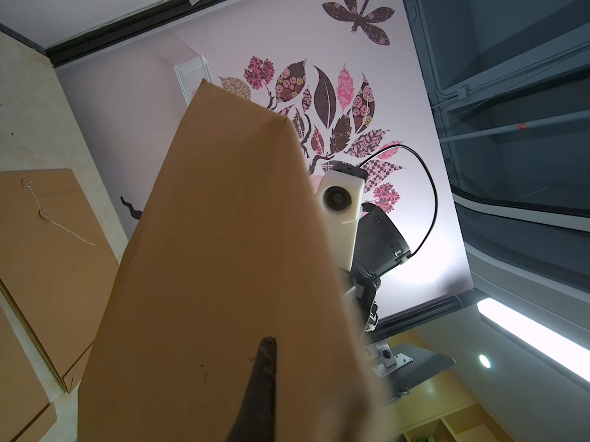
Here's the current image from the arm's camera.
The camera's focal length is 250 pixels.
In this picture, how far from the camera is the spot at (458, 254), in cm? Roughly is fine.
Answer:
About 83 cm.
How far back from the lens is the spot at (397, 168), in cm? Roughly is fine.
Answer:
About 77 cm.
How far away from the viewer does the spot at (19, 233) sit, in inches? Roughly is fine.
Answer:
About 14 in.
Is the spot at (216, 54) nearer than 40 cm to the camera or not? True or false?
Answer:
False.
